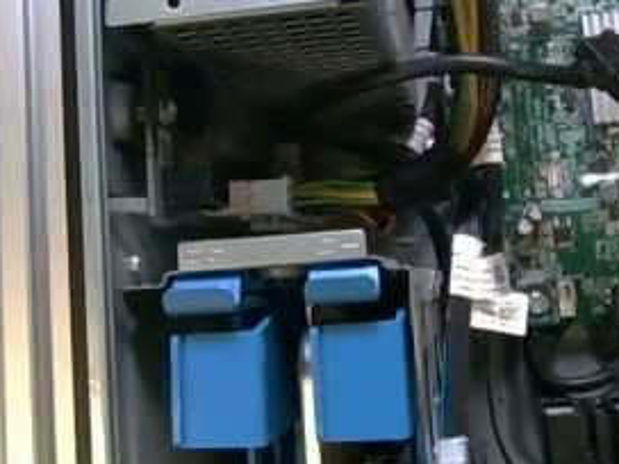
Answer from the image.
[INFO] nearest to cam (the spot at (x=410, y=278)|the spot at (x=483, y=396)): The spot at (x=410, y=278).
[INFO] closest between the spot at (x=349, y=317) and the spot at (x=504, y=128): The spot at (x=349, y=317).
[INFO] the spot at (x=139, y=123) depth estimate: 227 millimeters.
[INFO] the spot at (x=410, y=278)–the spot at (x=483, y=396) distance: 157 millimeters.
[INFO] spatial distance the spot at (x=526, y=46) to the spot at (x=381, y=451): 186 millimeters.
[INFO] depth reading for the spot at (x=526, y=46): 332 millimeters.
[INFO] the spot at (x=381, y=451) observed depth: 206 millimeters.
